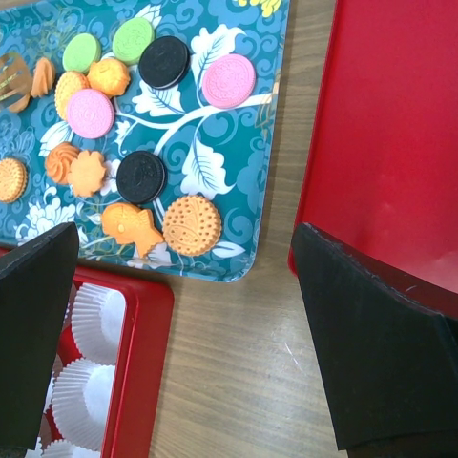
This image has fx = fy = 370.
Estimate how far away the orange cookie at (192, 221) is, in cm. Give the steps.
Physical span ~ 4.6 cm
Opposite edges: (192, 196), (192, 255)
Apparent span = 255 - 196 = 59 px
Depth = focal length * physical span / apparent span = 370 * 4.6 / 59 = 28.8 cm
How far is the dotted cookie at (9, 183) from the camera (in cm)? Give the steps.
Physical span ~ 4.7 cm
Opposite edges: (9, 158), (9, 202)
Apparent span = 202 - 158 = 44 px
Depth = focal length * physical span / apparent span = 370 * 4.7 / 44 = 39.5 cm
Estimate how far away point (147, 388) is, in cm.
28.3
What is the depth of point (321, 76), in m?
0.28
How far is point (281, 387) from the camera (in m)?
0.26
